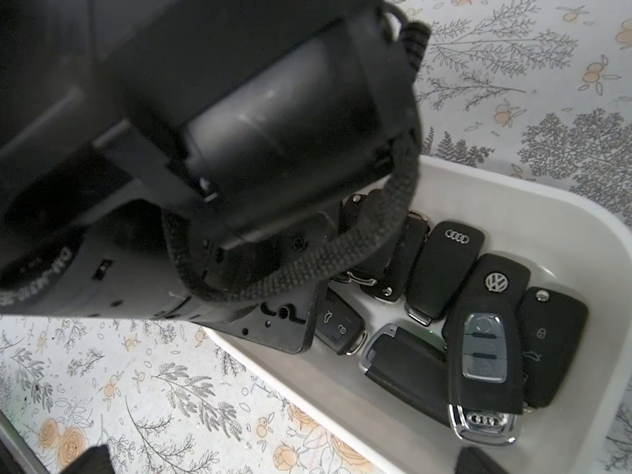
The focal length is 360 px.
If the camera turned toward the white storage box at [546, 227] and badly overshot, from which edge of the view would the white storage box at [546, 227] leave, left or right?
left
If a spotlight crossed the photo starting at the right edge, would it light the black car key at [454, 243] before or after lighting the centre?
before
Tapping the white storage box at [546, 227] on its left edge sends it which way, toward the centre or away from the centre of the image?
away from the centre
